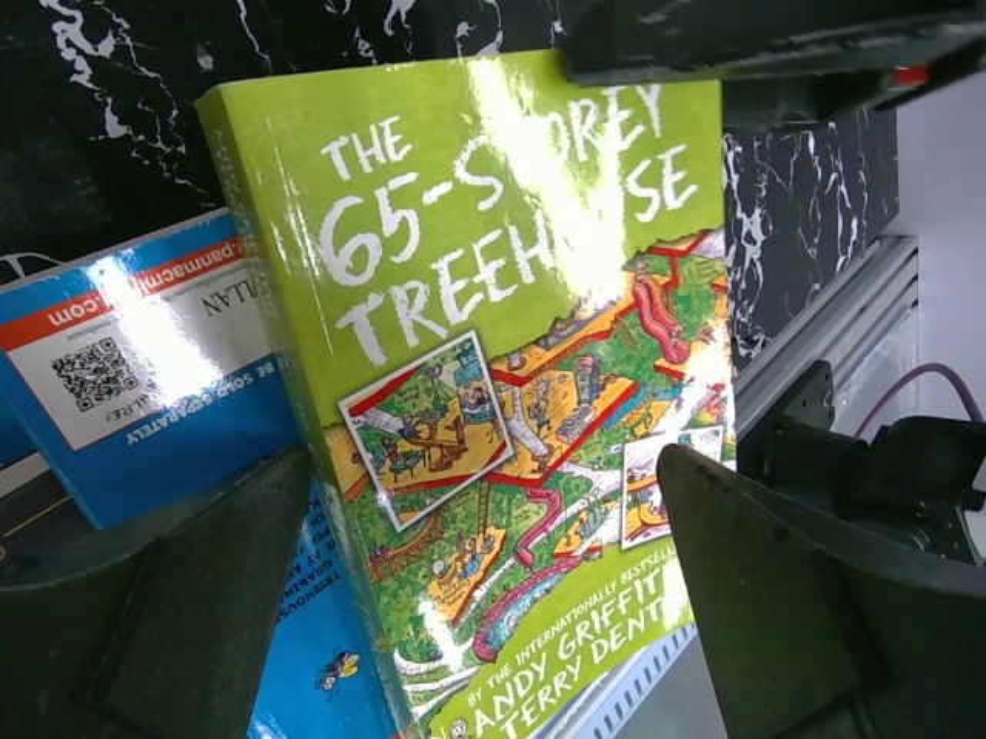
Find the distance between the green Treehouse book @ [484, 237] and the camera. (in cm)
14
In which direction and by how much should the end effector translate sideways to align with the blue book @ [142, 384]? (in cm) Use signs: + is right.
-7
